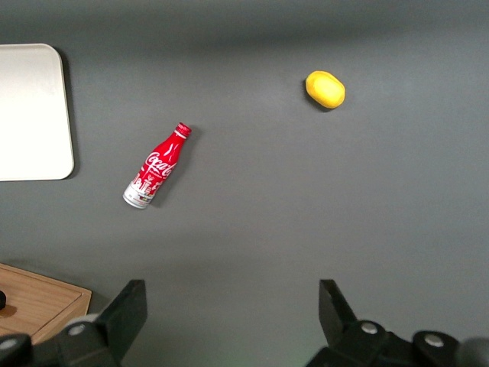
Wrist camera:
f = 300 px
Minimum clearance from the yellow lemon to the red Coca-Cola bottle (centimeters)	23.4
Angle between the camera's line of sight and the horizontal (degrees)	81
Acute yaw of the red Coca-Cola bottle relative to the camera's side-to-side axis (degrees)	53
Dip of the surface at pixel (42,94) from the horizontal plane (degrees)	0
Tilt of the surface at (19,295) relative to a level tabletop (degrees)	88
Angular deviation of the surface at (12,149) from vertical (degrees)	90
